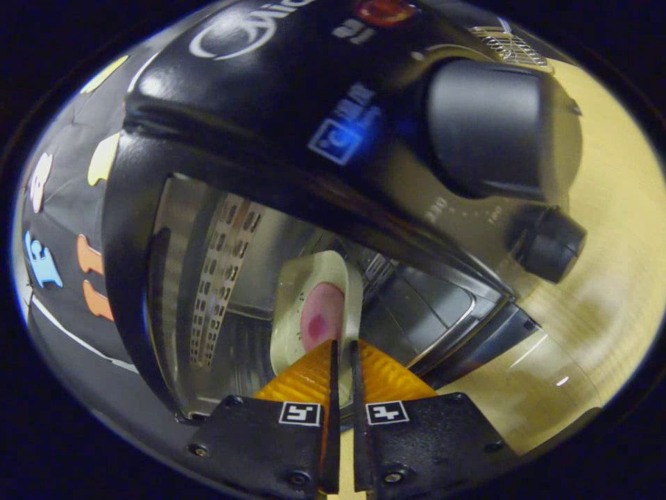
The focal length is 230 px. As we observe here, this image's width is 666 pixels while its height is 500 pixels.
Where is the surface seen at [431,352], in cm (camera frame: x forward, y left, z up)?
(13.6, -7.2, -8.5)

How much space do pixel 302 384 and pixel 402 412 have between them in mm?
44

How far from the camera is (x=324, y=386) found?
7.6 cm

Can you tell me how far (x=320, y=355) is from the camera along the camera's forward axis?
0.337 ft

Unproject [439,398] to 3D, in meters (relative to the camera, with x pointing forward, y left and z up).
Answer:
(0.056, -0.038, -0.061)

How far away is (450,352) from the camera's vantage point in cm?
13.2

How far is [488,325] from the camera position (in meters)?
0.117

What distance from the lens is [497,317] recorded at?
113 millimetres

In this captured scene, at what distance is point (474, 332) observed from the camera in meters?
0.122

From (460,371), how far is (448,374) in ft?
0.036

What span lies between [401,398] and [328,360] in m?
0.045

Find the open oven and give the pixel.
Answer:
(284, 139)

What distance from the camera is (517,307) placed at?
0.340 ft

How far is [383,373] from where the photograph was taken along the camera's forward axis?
8.4 centimetres
